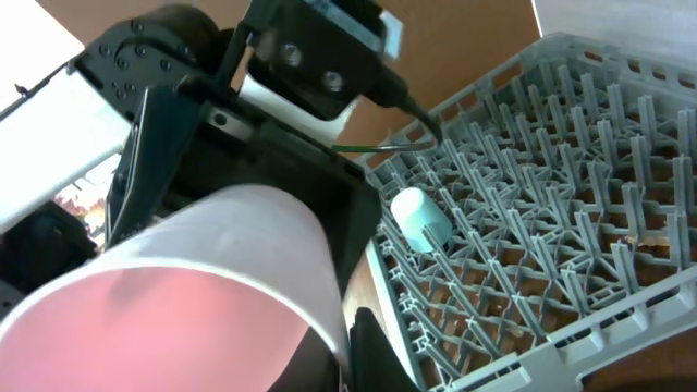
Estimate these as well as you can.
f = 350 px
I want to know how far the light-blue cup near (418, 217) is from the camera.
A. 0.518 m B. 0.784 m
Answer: A. 0.518 m
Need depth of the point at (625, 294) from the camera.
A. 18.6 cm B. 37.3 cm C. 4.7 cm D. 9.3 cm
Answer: B. 37.3 cm
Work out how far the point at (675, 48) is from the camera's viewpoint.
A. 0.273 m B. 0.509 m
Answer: B. 0.509 m
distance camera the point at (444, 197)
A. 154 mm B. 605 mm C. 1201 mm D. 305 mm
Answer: B. 605 mm
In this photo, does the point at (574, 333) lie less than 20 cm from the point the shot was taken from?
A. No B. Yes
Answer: A. No
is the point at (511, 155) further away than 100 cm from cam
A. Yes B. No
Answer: B. No
